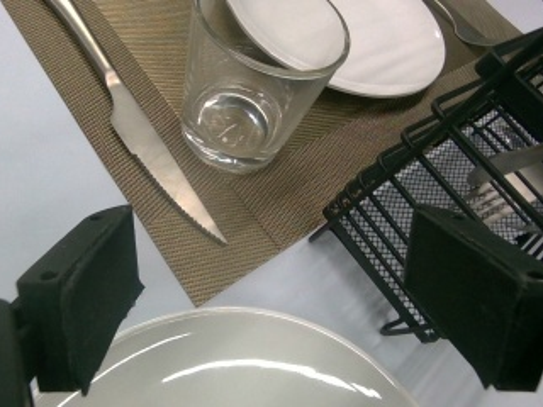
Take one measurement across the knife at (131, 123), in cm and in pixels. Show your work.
True span ~ 2.0 cm
Endpoints: (117, 133), (144, 116)
Apparent span = sqrt((144 - 117)**2 + (133 - 116)**2) = 32 px
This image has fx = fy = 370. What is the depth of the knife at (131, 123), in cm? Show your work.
Depth = focal length * true span / apparent span = 370 * 2.0 / 32 = 23.1 cm
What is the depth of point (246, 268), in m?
0.196
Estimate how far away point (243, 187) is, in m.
0.220
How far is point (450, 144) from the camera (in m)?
0.281
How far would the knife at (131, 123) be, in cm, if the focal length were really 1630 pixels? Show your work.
Depth = focal length * true span / apparent span = 1630 * 2.0 / 32 = 101.9 cm
